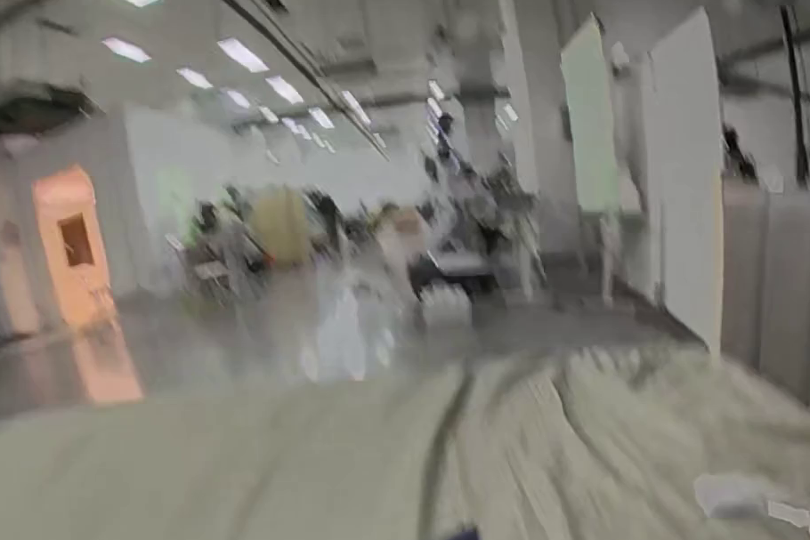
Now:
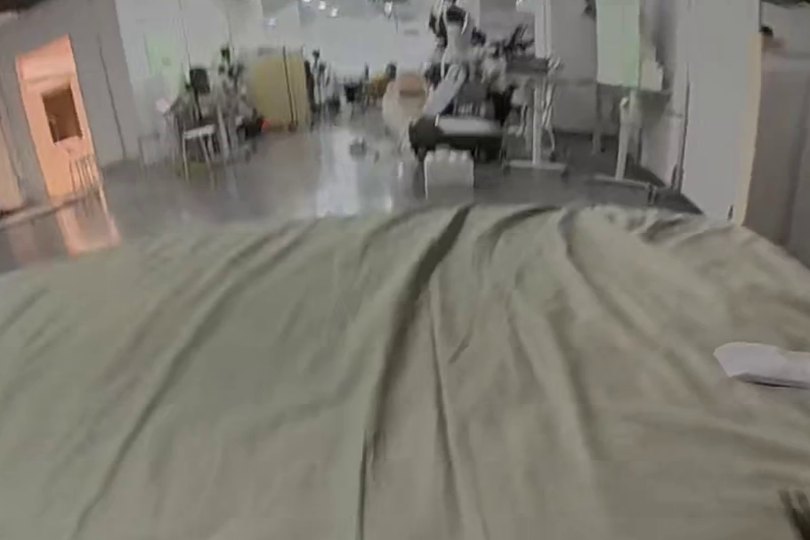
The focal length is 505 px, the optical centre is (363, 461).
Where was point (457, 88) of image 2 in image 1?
[450, 226]
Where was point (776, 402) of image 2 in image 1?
[745, 529]
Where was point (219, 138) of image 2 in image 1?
[227, 275]
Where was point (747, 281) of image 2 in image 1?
[720, 413]
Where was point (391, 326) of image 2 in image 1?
[419, 494]
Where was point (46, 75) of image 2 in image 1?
[63, 203]
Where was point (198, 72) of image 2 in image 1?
[205, 208]
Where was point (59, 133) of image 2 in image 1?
[74, 260]
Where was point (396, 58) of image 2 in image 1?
[390, 193]
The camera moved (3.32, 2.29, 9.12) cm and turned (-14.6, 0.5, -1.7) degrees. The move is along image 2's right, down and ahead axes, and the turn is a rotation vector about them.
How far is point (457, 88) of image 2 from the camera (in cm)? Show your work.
In image 1: (450, 226)
Lens distortion: too large to triangulate
Estimated depth ≈ 309.8 cm
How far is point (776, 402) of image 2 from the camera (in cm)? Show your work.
In image 1: (745, 529)
Lens distortion: too large to triangulate
Estimated depth ≈ 34.4 cm
